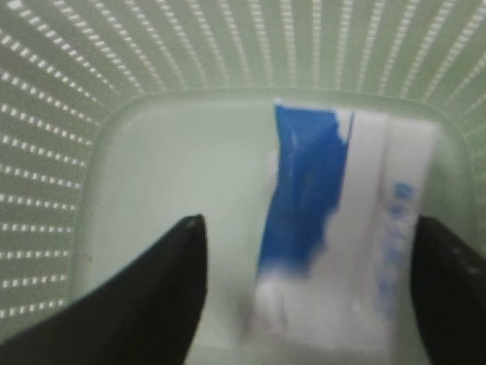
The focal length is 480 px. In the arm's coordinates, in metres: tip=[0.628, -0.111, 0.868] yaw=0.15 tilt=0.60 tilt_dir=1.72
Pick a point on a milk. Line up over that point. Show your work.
Milk: at (346, 216)
Where the gripper would land: (305, 250)
Gap right in the image ≈ 0.019 m
Gap up in the image ≈ 0.015 m
Image right, in the arm's axes = (cos(yaw), sin(yaw)) = (cos(0.15), sin(0.15)) = (0.989, 0.149)
Image up, in the arm's axes = (-sin(yaw), cos(yaw)) = (-0.149, 0.989)
Move = gap right × image right + gap up × image up = 0.019 × (0.989, 0.149) + 0.015 × (-0.149, 0.989) = (0.017, 0.018) m
Goal = tip + move = (0.628, -0.111) + (0.017, 0.018) = (0.645, -0.093) m
Length of the move = √(0.017² + 0.018²) = 0.025 m
Lined up to begin with (within 0.02 m)? 0.025 ≥ 0.02, so no
